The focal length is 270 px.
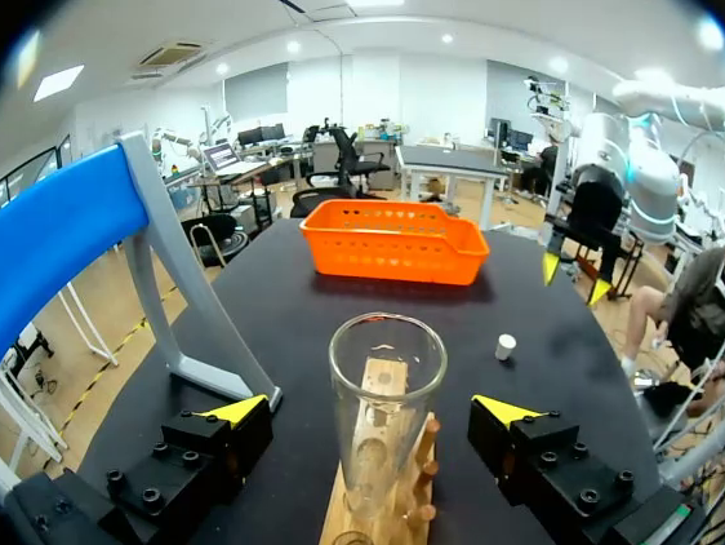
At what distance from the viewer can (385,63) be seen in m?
3.838

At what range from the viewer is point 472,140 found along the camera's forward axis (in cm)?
443.9

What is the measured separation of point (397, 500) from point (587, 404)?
0.250 m

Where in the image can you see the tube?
(385, 404)

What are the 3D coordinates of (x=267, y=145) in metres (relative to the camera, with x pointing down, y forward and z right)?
(-2.532, 4.753, -1.849)

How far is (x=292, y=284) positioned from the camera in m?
0.438

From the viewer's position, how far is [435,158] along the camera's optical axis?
183.5 centimetres

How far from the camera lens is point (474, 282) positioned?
43.5cm

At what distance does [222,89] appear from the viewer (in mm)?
4540

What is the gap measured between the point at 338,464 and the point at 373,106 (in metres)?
5.202

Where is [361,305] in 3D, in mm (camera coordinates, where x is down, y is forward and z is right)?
(47, 389, -1)

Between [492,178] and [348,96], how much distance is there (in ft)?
13.235

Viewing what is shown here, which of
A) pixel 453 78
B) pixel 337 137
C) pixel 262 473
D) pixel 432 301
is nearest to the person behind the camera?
pixel 262 473

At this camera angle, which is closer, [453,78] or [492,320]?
[492,320]

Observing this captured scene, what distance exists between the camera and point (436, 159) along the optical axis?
1751 millimetres

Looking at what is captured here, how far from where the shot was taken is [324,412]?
0.243 metres

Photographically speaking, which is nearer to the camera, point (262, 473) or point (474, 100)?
point (262, 473)

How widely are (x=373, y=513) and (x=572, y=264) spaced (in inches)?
98.23
